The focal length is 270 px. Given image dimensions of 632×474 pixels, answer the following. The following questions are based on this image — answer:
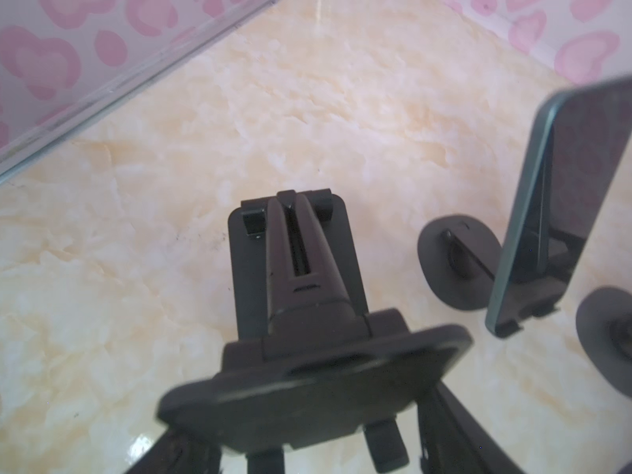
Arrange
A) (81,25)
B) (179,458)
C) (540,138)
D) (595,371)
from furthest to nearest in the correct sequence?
1. (81,25)
2. (595,371)
3. (540,138)
4. (179,458)

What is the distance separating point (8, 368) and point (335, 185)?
0.27 metres

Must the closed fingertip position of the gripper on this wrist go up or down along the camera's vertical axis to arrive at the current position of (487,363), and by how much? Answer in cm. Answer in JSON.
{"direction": "down", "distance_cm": 4.4}

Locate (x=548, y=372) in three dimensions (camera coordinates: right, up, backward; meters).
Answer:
(0.188, -0.102, -0.209)

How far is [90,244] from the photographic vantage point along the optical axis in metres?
0.22

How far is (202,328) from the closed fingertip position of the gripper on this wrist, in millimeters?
138

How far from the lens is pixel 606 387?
0.685ft

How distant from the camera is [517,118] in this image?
303 millimetres

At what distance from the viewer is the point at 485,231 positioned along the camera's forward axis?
0.810 ft

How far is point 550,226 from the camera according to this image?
151 millimetres

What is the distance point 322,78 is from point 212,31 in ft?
0.63

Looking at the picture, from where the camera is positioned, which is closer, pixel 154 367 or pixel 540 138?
pixel 540 138

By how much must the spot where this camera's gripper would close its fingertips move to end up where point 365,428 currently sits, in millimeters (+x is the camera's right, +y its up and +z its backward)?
(17, -14, -1)

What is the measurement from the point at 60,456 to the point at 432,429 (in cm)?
22.9

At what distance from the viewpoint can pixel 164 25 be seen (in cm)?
33.8

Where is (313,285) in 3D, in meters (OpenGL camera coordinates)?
(-0.001, -0.015, -0.089)

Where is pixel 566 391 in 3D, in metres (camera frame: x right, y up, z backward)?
(0.199, -0.114, -0.205)

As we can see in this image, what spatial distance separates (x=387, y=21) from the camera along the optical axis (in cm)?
34.3

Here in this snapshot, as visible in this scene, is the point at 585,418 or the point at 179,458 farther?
the point at 585,418

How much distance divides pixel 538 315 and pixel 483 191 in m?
0.12

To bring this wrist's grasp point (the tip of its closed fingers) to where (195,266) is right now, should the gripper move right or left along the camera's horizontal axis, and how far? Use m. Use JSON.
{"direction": "left", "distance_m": 0.098}

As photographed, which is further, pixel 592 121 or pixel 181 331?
pixel 181 331

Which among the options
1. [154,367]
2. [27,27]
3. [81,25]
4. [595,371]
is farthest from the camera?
[81,25]

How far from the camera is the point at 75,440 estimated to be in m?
0.17

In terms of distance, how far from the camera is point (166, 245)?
8.69 inches

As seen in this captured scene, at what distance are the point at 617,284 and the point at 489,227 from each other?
4.96 inches

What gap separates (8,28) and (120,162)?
0.15m
